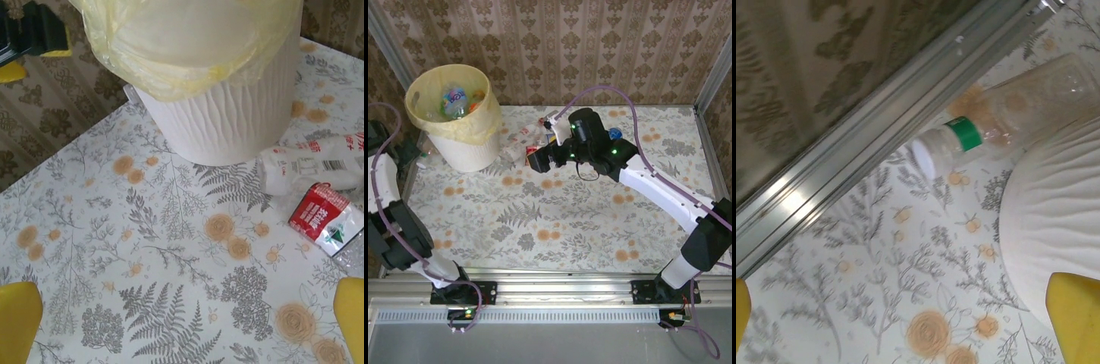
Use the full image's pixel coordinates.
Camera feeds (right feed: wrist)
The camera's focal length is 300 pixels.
Prompt: Is the gripper going to be short of the aluminium profile at column 842, row 152 even after moving 36 cm in the direction it points?
Response: Nope.

Prompt: Where does the aluminium profile at column 842, row 152 sit laterally compared with the fingertips?
Response: Left: 5 cm.

